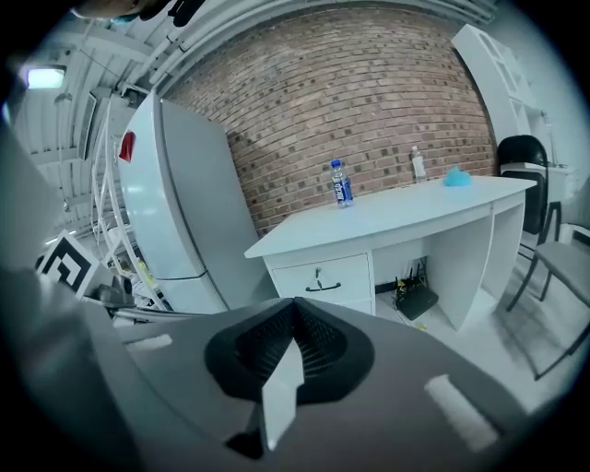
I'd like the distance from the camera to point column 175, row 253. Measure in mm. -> 451 millimeters
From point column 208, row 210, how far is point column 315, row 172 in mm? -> 640 millimeters
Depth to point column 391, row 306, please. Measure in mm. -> 787 millimeters
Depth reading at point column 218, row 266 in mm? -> 565 millimeters
